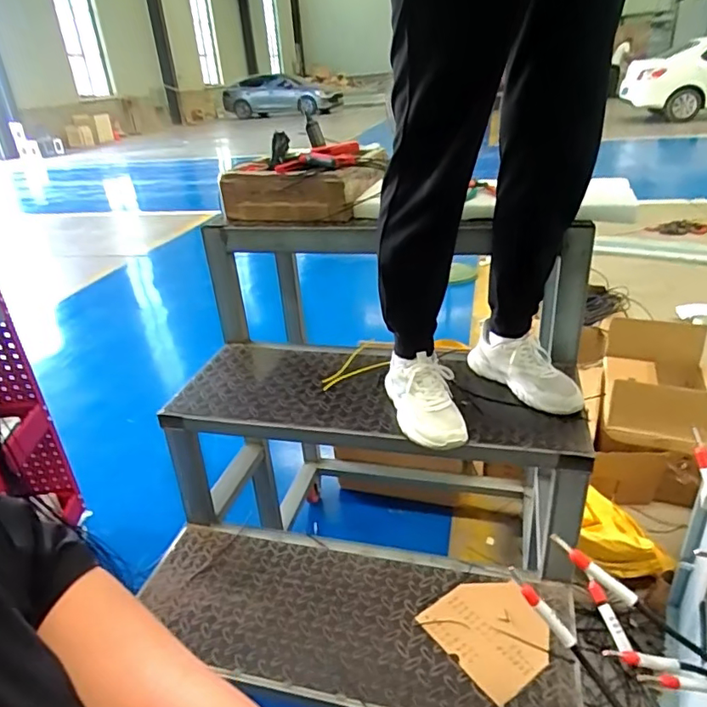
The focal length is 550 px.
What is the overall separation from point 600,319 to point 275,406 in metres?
1.912

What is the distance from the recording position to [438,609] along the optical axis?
0.959 meters

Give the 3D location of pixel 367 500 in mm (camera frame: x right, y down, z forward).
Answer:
(47, 493, 1836)

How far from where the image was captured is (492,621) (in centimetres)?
93.1

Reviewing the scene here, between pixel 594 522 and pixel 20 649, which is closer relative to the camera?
pixel 20 649

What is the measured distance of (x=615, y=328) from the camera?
2.106m

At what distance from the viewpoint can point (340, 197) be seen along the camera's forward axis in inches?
40.22

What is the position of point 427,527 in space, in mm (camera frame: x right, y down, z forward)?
(239, 565, 1775)

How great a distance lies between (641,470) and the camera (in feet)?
5.561

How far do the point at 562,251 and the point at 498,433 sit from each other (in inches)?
13.76

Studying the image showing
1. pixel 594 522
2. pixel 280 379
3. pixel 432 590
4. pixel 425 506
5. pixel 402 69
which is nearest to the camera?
pixel 402 69

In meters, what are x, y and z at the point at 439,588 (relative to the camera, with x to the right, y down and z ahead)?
(0.159, 0.433, 1.007)

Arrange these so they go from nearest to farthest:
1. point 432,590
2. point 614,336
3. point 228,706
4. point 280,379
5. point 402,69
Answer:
1. point 228,706
2. point 402,69
3. point 432,590
4. point 280,379
5. point 614,336

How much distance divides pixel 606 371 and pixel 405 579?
1.437m

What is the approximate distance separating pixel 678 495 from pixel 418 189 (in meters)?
1.503

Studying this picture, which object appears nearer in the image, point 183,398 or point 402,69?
point 402,69

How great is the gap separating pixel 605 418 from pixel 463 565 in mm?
933

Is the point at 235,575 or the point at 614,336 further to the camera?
the point at 614,336

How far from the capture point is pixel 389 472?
1.789m

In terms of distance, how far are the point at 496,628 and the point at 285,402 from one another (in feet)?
1.762

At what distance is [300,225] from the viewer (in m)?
1.081

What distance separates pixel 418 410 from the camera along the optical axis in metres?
0.929

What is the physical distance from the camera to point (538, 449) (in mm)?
887
